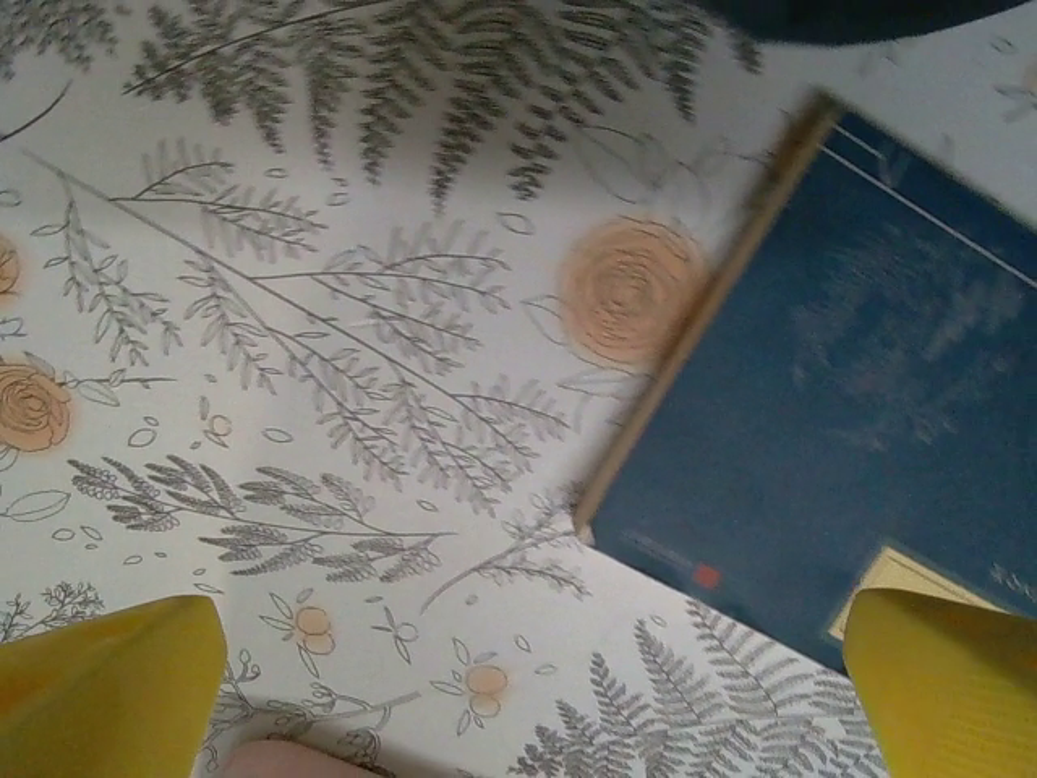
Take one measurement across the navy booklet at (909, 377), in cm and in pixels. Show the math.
True size: about 12.7 cm
Opposite edges: (766, 634), (1003, 211)
Apparent size = sqrt((1003 - 766)^2 + (634 - 211)^2) = 485 px
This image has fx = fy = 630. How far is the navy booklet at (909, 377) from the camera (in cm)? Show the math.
Distance = focal length * true size / apparent size = 630 * 12.7 / 485 = 16.5 cm
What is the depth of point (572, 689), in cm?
20.2
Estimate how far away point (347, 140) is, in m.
0.159
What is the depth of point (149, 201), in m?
0.163
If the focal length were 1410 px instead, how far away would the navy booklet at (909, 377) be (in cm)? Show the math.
Distance = focal length * true size / apparent size = 1410 * 12.7 / 485 = 36.9 cm
